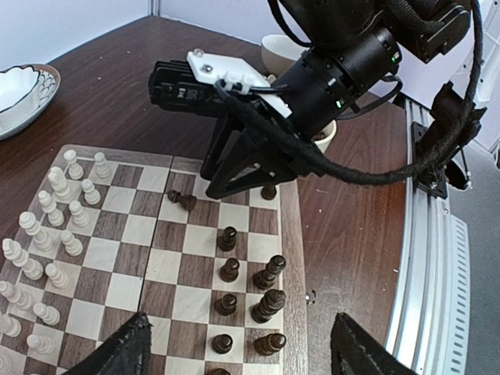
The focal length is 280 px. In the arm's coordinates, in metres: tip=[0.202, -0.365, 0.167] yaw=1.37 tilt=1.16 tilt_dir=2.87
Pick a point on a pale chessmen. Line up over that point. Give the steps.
Pale chessmen: pixel (56, 216)
Spot straight below the gripper: (216, 362)
Gap right in the image ≈ -0.161 m
Gap up in the image ≈ 0.105 m
Image right, in the arm's axes = (cos(yaw), sin(yaw)) = (cos(1.37), sin(1.37)) = (0.199, 0.980)
Image up, in the arm's axes = (-sin(yaw), cos(yaw)) = (-0.980, 0.199)
Move = gap right * image right + gap up * image up = -0.161 * (0.199, 0.980) + 0.105 * (-0.980, 0.199) = (-0.135, -0.137) m
Goal = tip + move = (0.202, -0.365) + (-0.135, -0.137) = (0.067, -0.502) m
Length of the move = sqrt((-0.135)^2 + (-0.137)^2) = 0.192 m
Lined up to begin with (within 0.02 m)? 0.192 >= 0.02, so no
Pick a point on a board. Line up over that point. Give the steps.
Board: pixel (151, 260)
Spot straight below the gripper: (216, 362)
Gap right in the image ≈ -0.062 m
Gap up in the image ≈ 0.082 m
Image right, in the arm's axes = (cos(yaw), sin(yaw)) = (cos(1.37), sin(1.37)) = (0.199, 0.980)
Image up, in the arm's axes = (-sin(yaw), cos(yaw)) = (-0.980, 0.199)
Move = gap right * image right + gap up * image up = -0.062 * (0.199, 0.980) + 0.082 * (-0.980, 0.199) = (-0.093, -0.044) m
Goal = tip + move = (0.202, -0.365) + (-0.093, -0.044) = (0.109, -0.409) m
Length of the move = sqrt((-0.093)^2 + (-0.044)^2) = 0.103 m
Lined up to begin with (within 0.02 m)? 0.103 >= 0.02, so no
